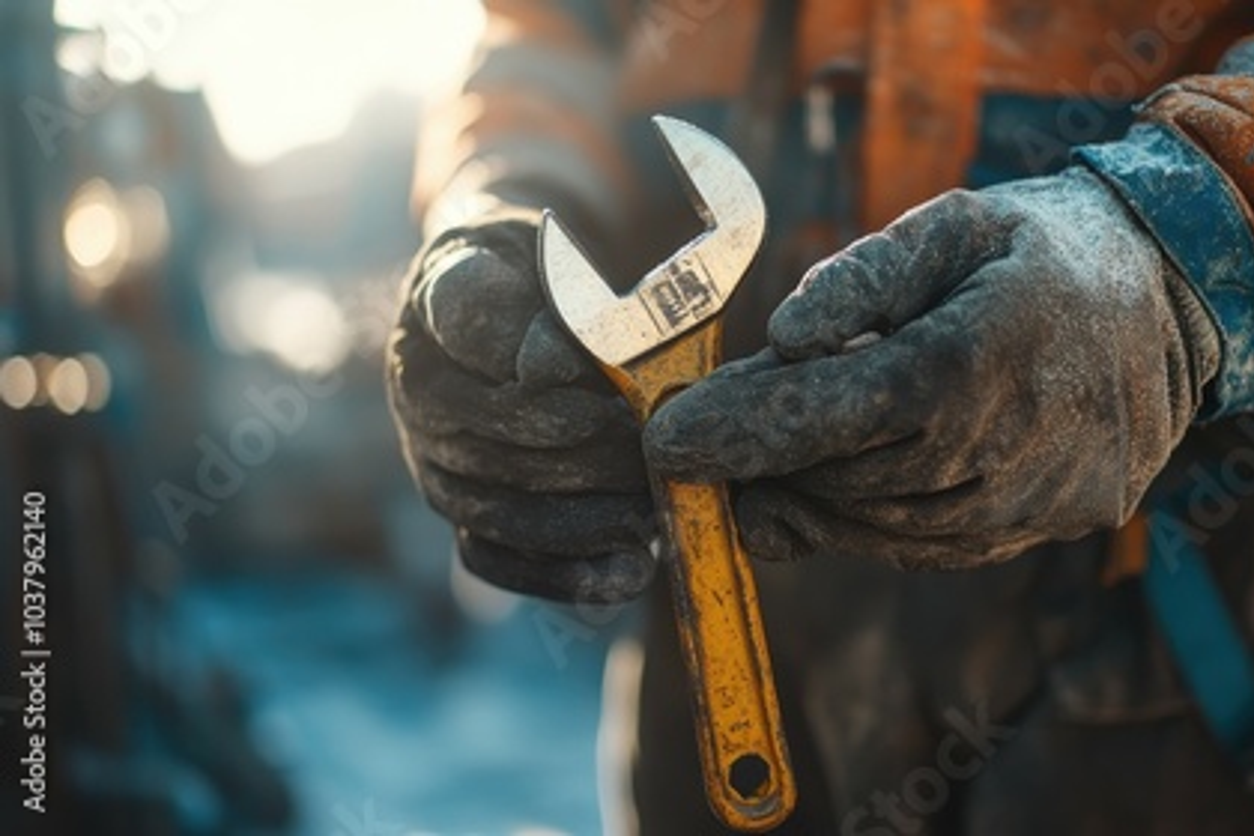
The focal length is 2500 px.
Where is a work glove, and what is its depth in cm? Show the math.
Position in the image: (956, 386)
Edge pixels: (670, 476), (1195, 297)
Span in pixels = √((1195 - 670)² + (476 - 297)²) = 555 px
Physical span ≈ 17.2 cm
Depth = focal length × physical span / span in pixels = 2500 × 17.2 / 555 = 77.5 cm
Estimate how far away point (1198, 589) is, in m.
0.962
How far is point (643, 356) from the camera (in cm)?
82.2
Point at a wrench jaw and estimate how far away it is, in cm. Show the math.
Position in the image: (679, 273)
Edge pixels: (577, 338), (750, 174)
Span in pixels = √((750 - 577)² + (338 - 174)²) = 238 px
Physical span ≈ 7.9 cm
Depth = focal length × physical span / span in pixels = 2500 × 7.9 / 238 = 83.0 cm
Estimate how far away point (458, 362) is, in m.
0.897
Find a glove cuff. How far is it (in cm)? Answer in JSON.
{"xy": [1210, 261], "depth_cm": 81.0}
